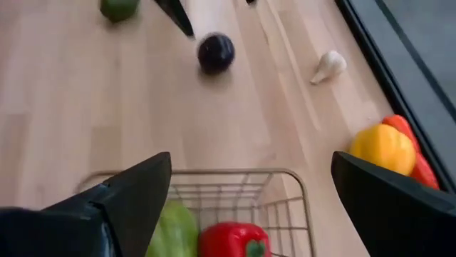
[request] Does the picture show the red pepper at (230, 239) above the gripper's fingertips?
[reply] no
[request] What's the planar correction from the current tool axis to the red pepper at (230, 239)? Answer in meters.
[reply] left: 0.007 m, then down: 0.136 m
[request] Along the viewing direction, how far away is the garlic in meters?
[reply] around 0.406 m
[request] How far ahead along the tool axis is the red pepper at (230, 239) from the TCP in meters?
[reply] around 0.090 m
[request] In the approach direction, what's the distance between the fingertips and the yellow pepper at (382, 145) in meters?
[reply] around 0.193 m
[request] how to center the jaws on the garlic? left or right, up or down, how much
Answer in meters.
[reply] right: 0.176 m, then up: 0.022 m
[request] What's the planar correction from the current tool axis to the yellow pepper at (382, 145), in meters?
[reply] right: 0.202 m, then down: 0.075 m
